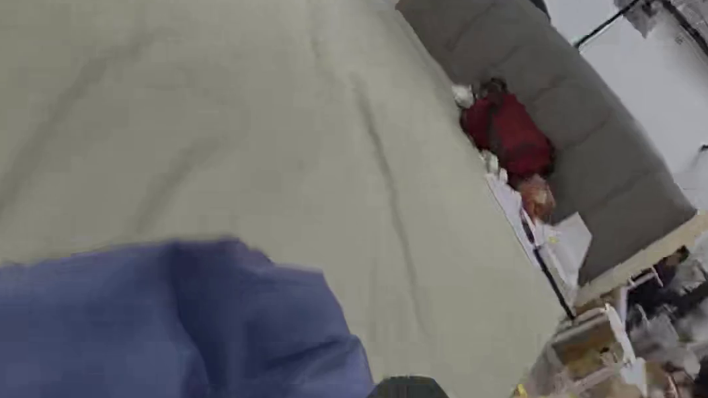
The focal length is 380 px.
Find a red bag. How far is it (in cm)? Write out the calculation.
Location: (499, 125)
Opposite edges: (476, 99), (543, 176)
Size in pixels = sqrt((543 - 476)**2 + (176 - 99)**2) = 102 px
Actual size ~ 24.8 cm
Depth = focal length * actual size / size in pixels = 380 * 24.8 / 102 = 92.4 cm
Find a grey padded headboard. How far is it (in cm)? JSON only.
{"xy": [469, 15], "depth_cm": 105.0}
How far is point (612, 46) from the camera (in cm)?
550.3
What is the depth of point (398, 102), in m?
0.573
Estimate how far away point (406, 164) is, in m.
0.455
